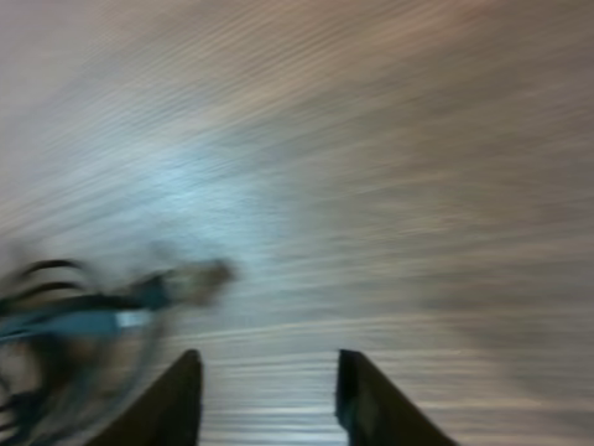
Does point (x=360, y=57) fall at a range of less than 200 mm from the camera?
yep
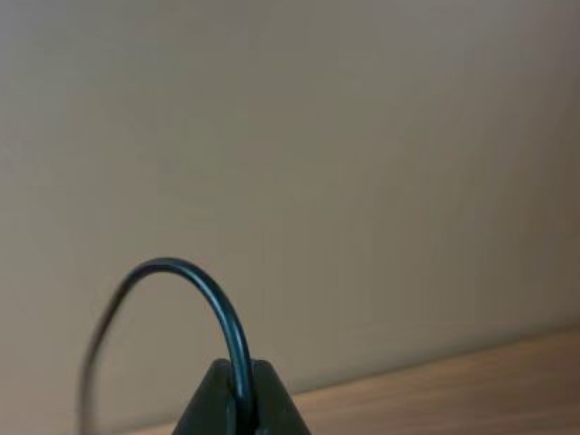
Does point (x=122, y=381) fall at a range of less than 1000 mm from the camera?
yep
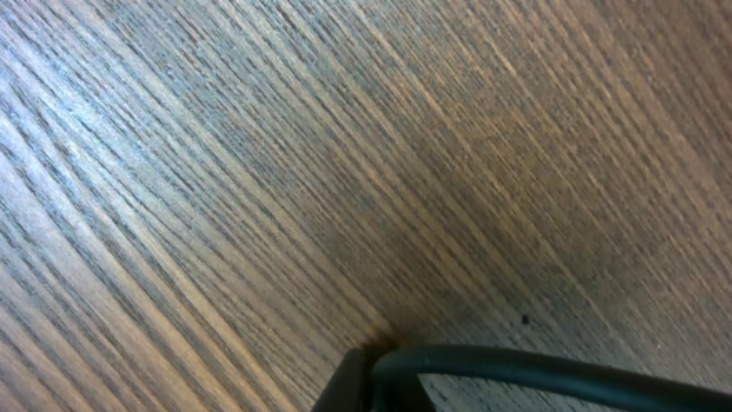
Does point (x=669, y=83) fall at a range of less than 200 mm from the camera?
yep
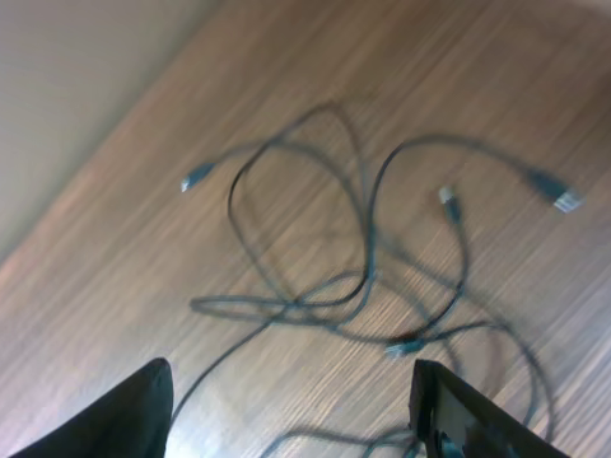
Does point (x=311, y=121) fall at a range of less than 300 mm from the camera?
nope
